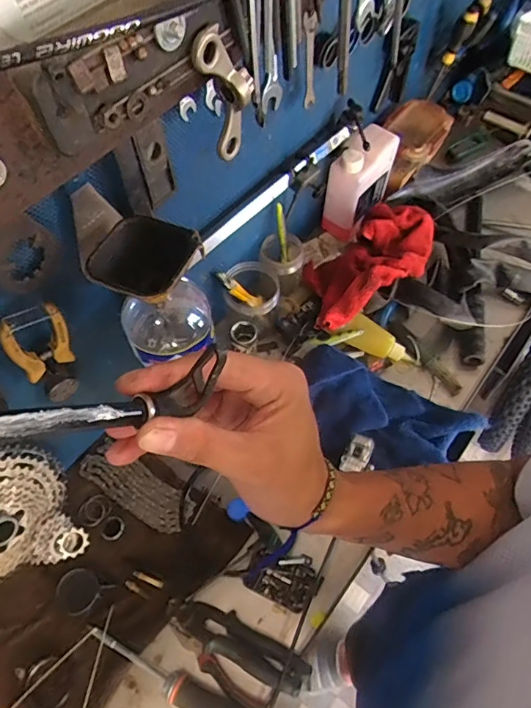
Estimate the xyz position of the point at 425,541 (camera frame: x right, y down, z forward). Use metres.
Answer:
(0.121, 0.142, 0.355)

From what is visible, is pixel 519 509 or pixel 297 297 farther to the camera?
pixel 297 297

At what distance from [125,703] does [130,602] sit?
110 mm

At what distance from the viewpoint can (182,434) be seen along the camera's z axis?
0.229 meters

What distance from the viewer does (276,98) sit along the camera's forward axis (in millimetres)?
621

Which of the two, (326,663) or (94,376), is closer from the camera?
(94,376)

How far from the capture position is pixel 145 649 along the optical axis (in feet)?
1.980

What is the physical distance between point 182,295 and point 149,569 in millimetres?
381

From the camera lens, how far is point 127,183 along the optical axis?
482 mm

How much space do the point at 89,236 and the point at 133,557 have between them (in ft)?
1.458

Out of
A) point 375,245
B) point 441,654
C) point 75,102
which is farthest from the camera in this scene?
point 375,245

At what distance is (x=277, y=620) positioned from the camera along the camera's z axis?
61.7 cm

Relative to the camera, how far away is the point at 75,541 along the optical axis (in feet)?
2.182

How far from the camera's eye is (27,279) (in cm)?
45.2

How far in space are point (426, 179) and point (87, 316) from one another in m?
0.757

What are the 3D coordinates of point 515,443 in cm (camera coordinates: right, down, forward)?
(62.9, 22.4, 118.3)

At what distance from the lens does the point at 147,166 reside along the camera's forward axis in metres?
0.486

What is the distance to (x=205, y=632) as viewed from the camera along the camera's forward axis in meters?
0.592

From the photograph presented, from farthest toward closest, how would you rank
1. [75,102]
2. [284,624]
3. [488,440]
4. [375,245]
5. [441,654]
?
[488,440] > [375,245] > [284,624] > [441,654] > [75,102]

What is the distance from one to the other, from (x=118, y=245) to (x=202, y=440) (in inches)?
12.84

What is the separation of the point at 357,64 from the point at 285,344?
1.476 ft

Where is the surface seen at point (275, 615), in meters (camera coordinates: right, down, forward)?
(0.013, 0.343, 0.617)

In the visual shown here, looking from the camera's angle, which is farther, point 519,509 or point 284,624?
point 284,624
